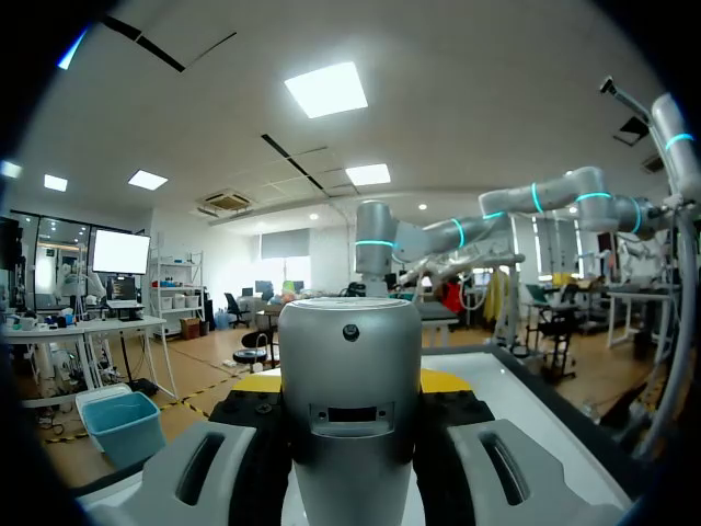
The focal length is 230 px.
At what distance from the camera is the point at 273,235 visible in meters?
5.565

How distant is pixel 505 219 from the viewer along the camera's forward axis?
2.229 feet

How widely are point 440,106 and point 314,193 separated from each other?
2748 mm

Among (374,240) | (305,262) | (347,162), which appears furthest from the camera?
(305,262)

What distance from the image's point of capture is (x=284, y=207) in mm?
4340

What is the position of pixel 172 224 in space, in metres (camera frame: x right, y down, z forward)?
(-3.853, -0.984, 3.686)

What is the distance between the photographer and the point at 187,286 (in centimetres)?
379.7

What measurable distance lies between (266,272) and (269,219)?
142.8 cm

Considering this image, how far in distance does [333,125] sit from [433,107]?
1.041 meters

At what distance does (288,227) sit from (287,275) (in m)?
1.171

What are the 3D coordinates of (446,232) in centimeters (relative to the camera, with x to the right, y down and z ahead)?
(27.7, -11.6, 66.7)

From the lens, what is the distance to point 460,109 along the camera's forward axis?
1700mm

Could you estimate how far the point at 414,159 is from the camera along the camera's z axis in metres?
2.836

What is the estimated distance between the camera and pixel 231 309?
4868mm

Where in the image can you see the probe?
[351,438]

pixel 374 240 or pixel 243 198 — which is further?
pixel 243 198

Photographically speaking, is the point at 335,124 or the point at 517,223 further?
the point at 517,223

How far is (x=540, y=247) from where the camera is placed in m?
4.068
